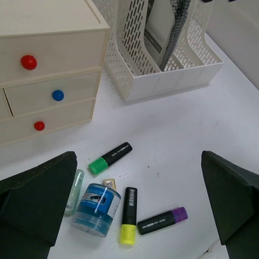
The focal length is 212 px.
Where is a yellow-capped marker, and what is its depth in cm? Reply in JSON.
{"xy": [128, 215], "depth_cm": 39.5}
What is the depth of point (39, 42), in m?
0.26
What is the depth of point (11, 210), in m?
0.08
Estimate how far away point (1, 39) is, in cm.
23.7
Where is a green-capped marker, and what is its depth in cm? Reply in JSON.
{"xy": [110, 157], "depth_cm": 44.3}
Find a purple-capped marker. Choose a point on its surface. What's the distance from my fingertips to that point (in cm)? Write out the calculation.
Where the fingertips would meet: at (137, 155), depth ≈ 14.9 cm
Purple-capped marker: at (163, 220), depth ≈ 41.0 cm
Ahead = object depth - fingertip depth = 41.0 - 14.9 = 26.1 cm
Right of the fingertips ≈ 4.0 cm
Down from the fingertips ≈ 15.5 cm
Distance = √(ahead² + right² + down²) = √(26.1² + 4.0² + 15.5²) = 30.6 cm
